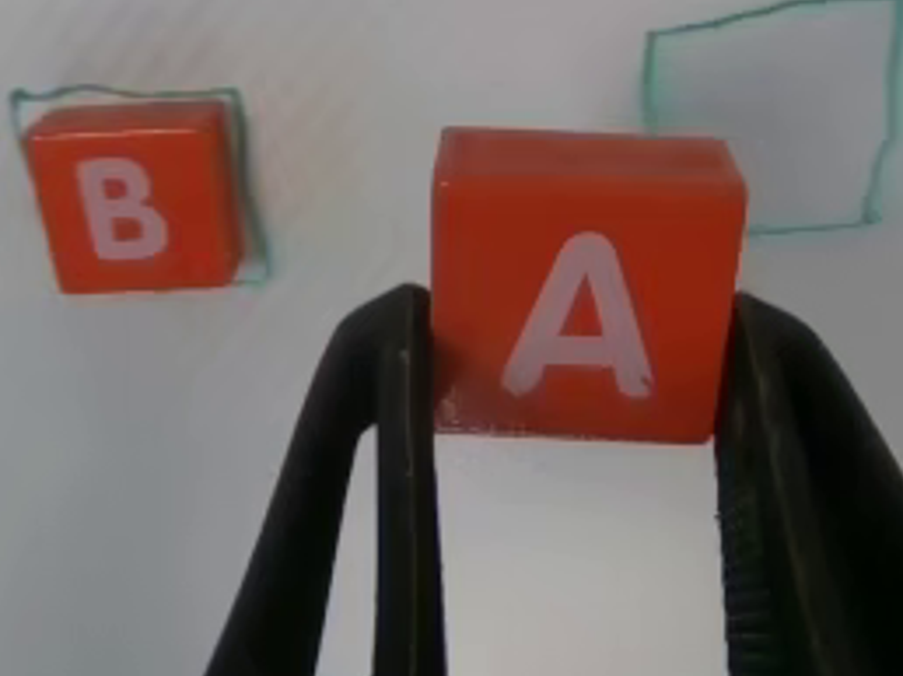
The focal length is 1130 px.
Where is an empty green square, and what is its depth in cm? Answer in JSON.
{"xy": [771, 106], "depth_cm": 19.3}
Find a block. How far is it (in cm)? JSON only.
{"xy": [582, 281], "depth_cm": 11.2}
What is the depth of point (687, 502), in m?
0.232
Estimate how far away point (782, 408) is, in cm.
10.2
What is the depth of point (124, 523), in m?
0.236
